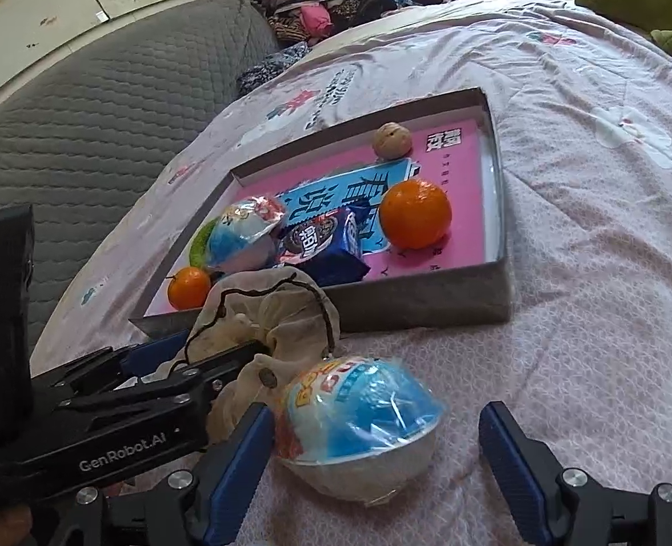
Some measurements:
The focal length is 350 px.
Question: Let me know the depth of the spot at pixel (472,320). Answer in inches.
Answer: 5.9 in

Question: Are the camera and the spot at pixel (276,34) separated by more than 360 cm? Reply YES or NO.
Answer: NO

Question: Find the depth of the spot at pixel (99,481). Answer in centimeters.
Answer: 8.3 cm

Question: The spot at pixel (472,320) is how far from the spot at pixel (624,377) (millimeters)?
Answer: 74 mm

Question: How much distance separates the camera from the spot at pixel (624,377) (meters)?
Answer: 0.094 m

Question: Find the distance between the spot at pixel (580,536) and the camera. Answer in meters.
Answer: 0.041 m

